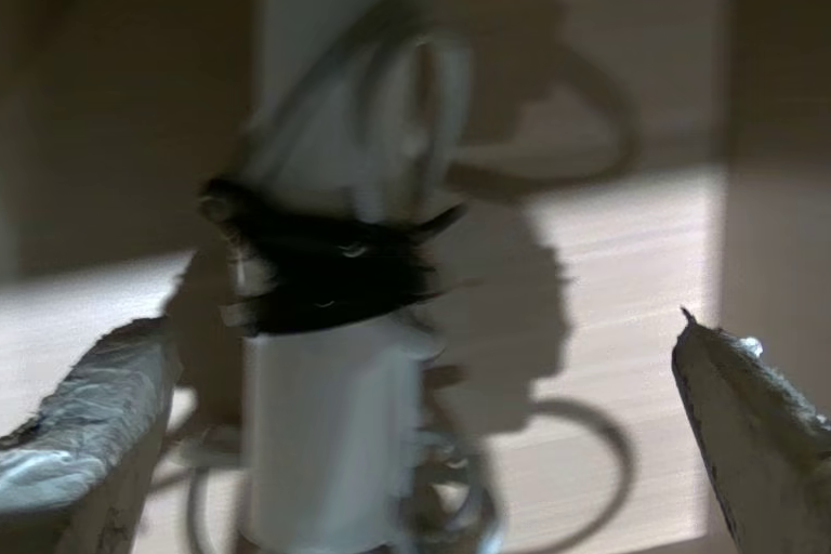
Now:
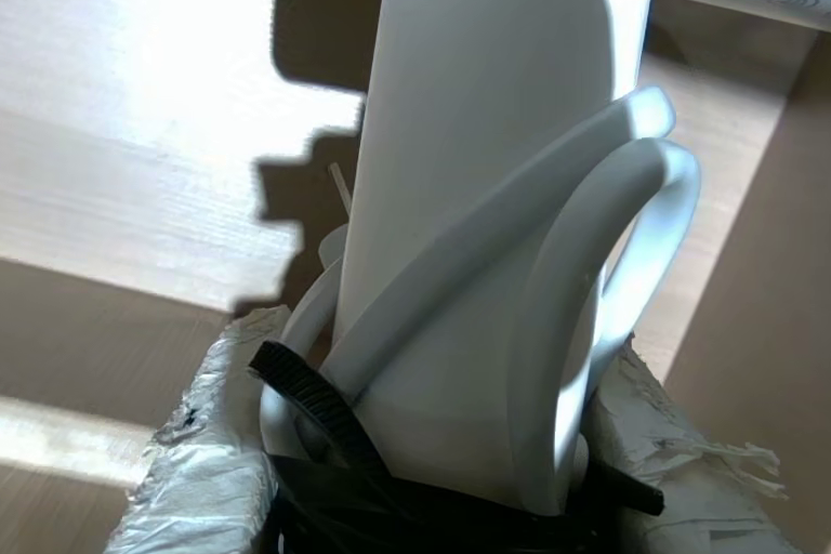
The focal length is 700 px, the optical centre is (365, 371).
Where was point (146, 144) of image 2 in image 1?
hidden
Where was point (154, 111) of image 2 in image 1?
hidden
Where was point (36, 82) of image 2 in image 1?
out of view
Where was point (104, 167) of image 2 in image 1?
out of view
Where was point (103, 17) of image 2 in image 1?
out of view
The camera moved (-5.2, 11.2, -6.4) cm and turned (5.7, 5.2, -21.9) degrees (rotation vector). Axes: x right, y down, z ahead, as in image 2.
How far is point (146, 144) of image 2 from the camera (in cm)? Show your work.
In image 1: hidden, so can't triangulate
Depth by eye ≈ 26.7 cm
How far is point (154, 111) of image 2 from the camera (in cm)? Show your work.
In image 1: hidden, so can't triangulate
Depth by eye ≈ 26.3 cm
